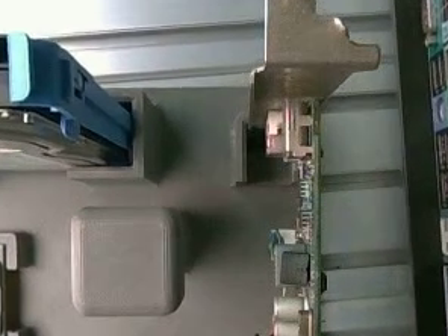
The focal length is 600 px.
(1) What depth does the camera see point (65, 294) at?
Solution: Somewhere near 0.297 m.
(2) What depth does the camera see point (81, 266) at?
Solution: Somewhere near 0.158 m.
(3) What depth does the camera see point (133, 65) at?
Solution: Somewhere near 0.309 m.
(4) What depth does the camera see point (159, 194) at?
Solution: Somewhere near 0.299 m.
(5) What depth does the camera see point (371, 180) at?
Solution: Somewhere near 0.300 m.
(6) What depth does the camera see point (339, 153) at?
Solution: Somewhere near 0.301 m.
